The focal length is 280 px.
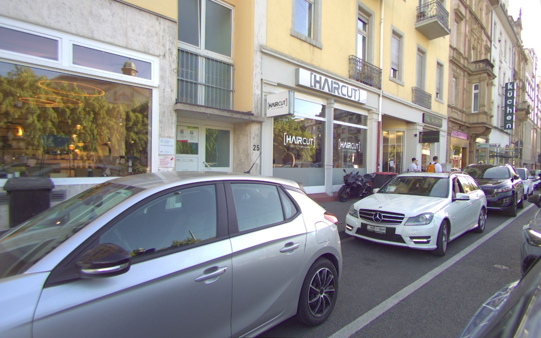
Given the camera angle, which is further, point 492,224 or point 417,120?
point 417,120

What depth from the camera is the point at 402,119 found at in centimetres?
1528

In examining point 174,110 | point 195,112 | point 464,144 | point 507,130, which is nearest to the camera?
point 174,110

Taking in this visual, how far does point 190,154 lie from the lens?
7.42 m

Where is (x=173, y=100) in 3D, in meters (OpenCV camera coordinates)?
(-2.34, -1.57, 7.03)

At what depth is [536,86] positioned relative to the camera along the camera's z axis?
4756 cm

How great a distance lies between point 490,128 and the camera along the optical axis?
21861 mm

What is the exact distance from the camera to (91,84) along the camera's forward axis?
604cm

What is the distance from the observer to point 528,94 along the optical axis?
4049 centimetres

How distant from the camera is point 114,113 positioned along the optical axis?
9297mm

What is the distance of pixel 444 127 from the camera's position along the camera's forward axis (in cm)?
1737

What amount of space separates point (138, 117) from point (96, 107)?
5971mm

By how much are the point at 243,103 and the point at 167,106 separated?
2.42 m

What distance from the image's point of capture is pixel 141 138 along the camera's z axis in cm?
713

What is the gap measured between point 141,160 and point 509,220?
1023 centimetres

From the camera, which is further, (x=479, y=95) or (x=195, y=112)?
(x=479, y=95)

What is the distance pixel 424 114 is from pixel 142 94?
14.6m

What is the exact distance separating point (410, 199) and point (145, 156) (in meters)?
5.93

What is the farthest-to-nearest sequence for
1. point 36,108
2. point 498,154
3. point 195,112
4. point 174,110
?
point 498,154 > point 36,108 > point 195,112 > point 174,110

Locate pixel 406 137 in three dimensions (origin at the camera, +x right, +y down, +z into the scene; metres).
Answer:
(7.77, -1.51, 15.60)

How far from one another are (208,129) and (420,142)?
11.9 m

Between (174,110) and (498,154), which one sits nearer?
(174,110)

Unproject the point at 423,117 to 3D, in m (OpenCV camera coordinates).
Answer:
(8.63, -2.59, 15.43)
